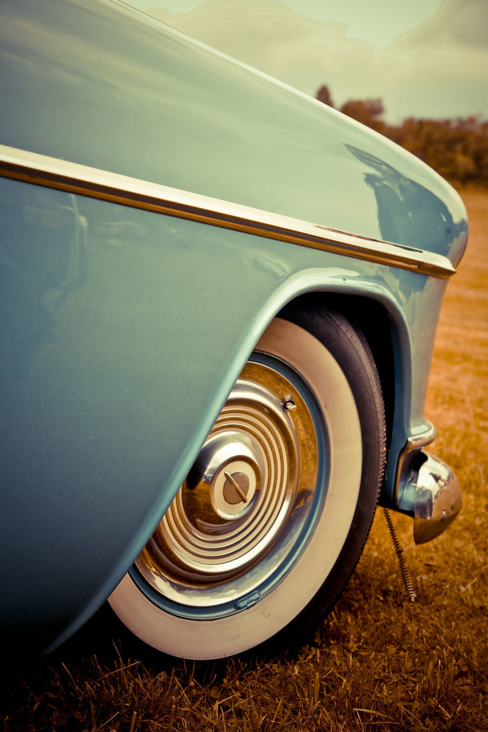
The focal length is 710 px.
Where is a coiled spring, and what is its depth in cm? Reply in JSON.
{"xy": [400, 558], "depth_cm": 147.1}
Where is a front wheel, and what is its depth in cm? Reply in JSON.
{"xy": [268, 500], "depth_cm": 121.4}
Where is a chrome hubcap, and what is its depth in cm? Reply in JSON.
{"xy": [239, 497], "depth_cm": 114.4}
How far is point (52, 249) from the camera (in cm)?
87.9
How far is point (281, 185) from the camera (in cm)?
104.0
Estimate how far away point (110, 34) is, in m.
0.911
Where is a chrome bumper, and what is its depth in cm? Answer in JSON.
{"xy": [435, 499], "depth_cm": 135.5}
